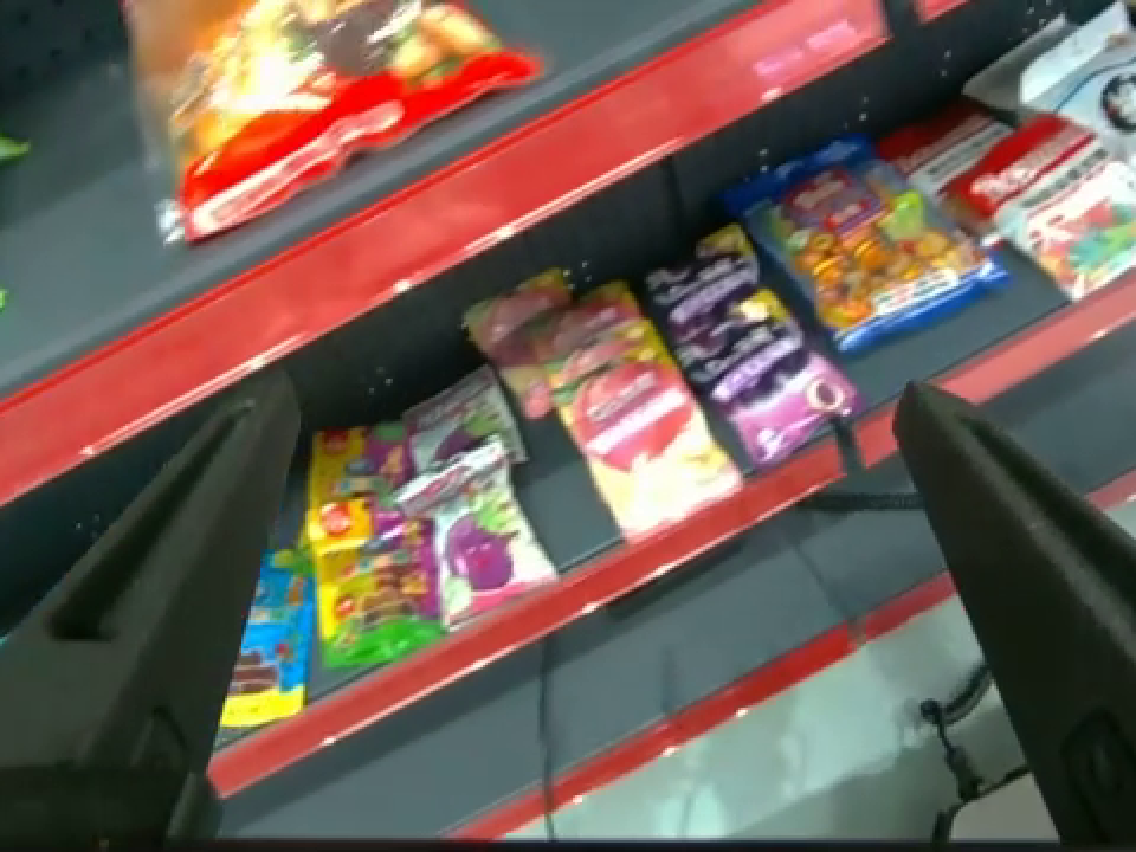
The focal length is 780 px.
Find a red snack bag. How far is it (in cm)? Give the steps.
Pixel: (1068, 202)
Opposite edges: (1031, 254), (1115, 157)
Span in pixels = √((1115 - 1031)² + (254 - 157)²) = 128 px
Actual span ≈ 11.7 cm
Depth = focal length × actual span / span in pixels = 780 × 11.7 / 128 = 71.3 cm
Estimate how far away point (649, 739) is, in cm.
97.9
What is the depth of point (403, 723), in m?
1.04
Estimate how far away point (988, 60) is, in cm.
82.8
